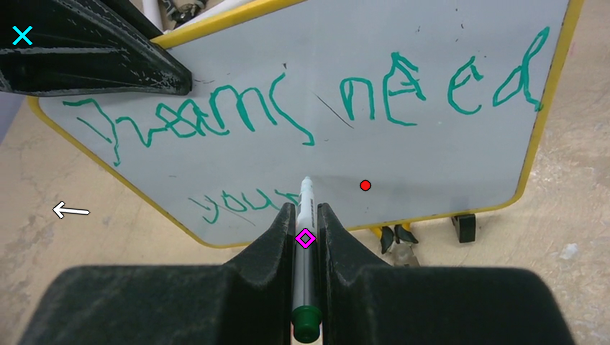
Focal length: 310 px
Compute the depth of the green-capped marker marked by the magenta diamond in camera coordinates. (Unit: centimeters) Looks like 12 cm.
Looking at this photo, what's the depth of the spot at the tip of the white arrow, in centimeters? Estimated at 46 cm.
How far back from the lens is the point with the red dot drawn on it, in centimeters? 23 cm, roughly.
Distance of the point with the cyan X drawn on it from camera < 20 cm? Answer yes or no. yes
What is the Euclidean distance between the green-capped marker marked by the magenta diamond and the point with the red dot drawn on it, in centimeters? Just about 12 cm.
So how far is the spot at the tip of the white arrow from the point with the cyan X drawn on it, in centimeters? Looks like 43 cm.
